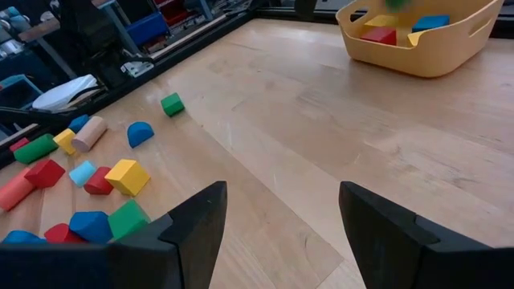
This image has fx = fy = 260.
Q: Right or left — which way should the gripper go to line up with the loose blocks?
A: left
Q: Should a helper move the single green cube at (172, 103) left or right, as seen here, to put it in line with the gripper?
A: right
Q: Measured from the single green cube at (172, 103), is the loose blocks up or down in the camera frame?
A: down
